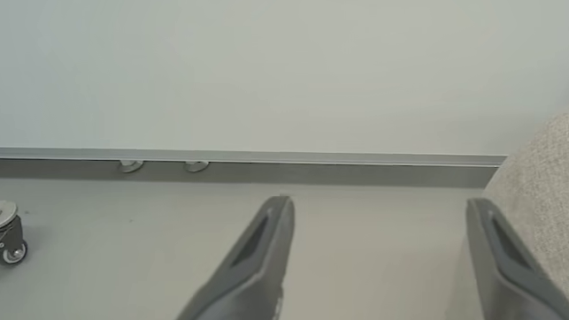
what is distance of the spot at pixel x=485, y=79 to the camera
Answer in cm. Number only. 47.3
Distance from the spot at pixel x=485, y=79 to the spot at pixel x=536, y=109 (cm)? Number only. 8.1
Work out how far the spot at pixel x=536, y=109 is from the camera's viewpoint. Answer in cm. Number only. 48.4
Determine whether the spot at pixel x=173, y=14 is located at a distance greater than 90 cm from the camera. no
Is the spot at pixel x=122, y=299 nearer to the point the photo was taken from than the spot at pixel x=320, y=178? yes
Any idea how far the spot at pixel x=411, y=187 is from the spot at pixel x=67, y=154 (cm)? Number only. 49.8
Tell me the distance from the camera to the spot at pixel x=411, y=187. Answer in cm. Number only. 61.9
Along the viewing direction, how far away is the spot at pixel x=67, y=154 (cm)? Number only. 68.0
